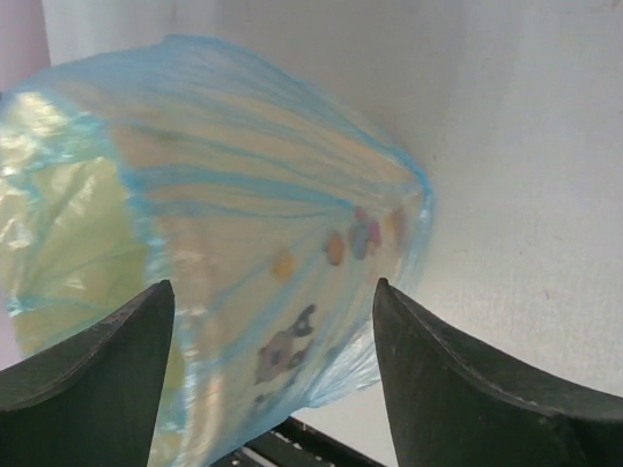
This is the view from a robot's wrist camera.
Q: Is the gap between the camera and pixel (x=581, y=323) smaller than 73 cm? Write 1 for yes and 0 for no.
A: 1
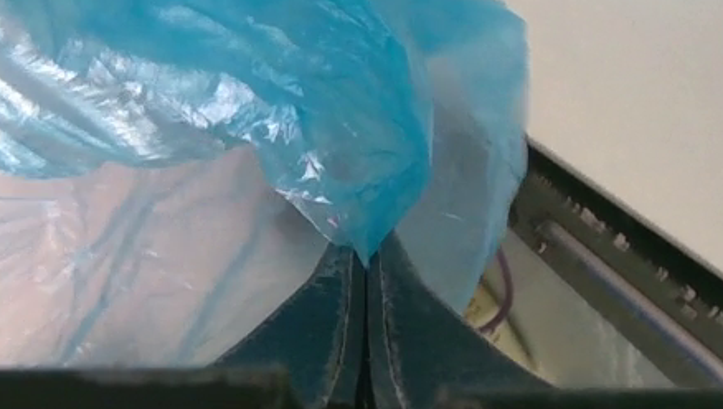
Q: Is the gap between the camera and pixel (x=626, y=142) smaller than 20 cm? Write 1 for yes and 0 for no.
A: 0
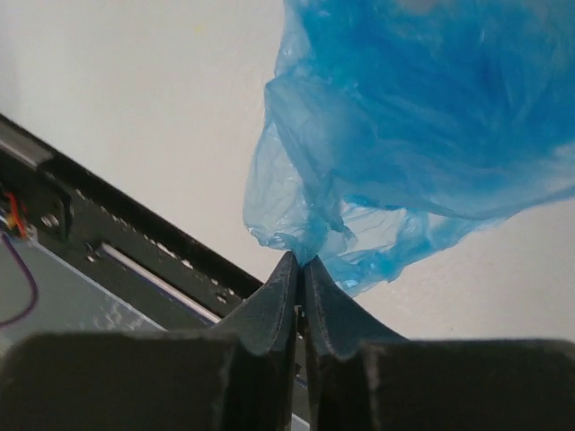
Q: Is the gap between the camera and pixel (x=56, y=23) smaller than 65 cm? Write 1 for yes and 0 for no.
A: 1
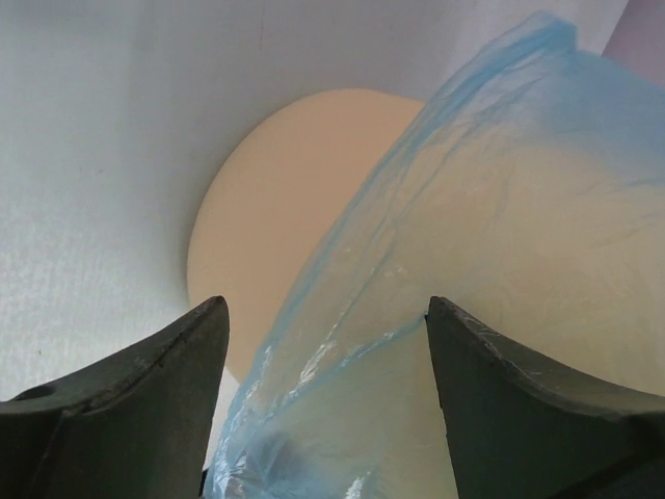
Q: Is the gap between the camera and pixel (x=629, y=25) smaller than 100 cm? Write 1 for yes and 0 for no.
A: 1
